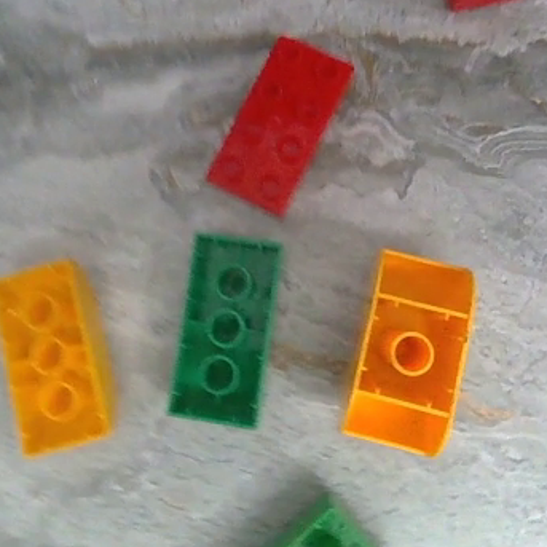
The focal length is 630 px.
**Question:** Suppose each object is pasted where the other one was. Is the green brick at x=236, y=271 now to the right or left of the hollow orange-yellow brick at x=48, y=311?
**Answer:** left

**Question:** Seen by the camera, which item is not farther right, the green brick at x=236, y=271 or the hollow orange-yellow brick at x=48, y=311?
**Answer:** the hollow orange-yellow brick

